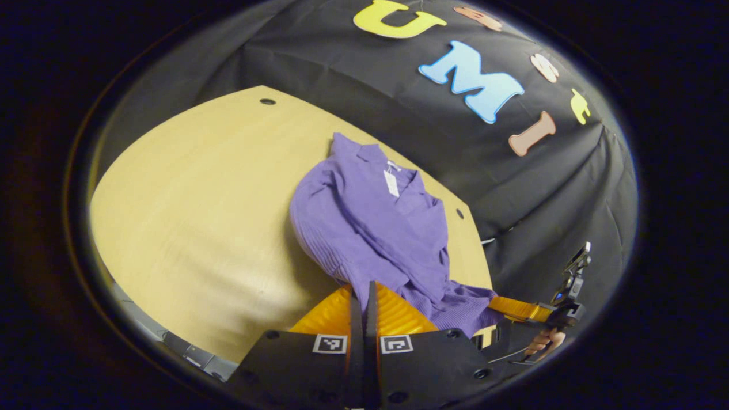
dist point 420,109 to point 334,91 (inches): 14.2
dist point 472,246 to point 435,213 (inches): 11.0
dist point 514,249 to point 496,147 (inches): 23.4
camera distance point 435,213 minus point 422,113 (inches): -3.4
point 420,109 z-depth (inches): 24.9
